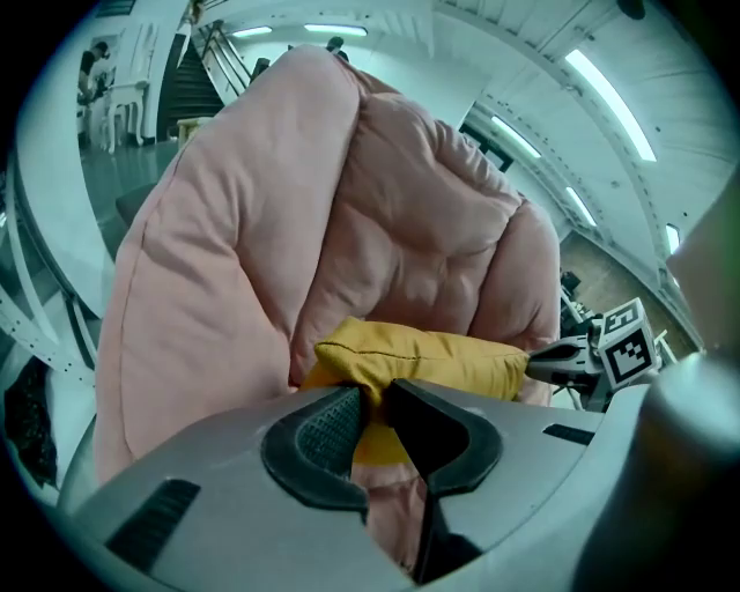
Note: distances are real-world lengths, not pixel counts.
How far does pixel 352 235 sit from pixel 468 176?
0.692 feet

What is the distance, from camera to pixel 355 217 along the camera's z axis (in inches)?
9.19

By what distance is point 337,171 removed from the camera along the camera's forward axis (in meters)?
0.188

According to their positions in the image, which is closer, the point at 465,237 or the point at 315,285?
the point at 315,285

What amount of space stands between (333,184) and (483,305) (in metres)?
0.360

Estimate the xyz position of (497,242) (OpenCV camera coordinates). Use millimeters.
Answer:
(271, -112, 326)

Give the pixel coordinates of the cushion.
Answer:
(427, 359)

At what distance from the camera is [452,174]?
0.732 ft

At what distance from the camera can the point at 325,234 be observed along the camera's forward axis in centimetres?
23.1

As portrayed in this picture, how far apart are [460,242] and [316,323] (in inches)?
10.92

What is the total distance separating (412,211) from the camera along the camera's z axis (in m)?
0.243

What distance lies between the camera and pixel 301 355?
24.8 cm

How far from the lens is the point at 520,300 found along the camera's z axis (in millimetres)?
297

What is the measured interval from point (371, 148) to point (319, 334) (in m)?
0.273

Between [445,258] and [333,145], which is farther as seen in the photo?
[445,258]

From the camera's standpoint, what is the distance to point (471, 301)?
0.335 metres

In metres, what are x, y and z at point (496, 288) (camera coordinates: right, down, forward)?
(0.261, -0.012, 0.327)

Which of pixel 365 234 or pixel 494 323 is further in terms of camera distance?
pixel 494 323
